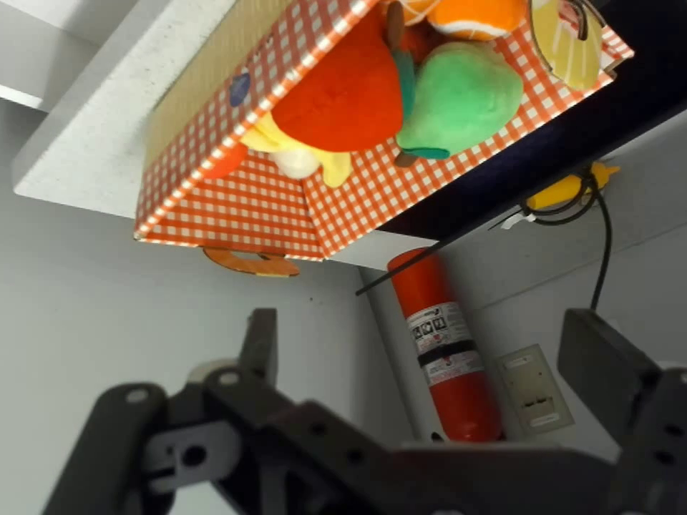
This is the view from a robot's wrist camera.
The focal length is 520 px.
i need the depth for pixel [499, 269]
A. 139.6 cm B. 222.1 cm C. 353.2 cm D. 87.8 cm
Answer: D
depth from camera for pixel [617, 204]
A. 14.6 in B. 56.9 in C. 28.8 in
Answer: C
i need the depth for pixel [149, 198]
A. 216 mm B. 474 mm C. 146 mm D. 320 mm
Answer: D
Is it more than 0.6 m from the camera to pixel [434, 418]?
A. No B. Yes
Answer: B
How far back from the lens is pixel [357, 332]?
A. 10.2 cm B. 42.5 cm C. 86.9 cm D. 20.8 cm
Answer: C
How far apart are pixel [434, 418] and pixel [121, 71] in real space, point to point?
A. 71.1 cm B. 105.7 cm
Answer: A
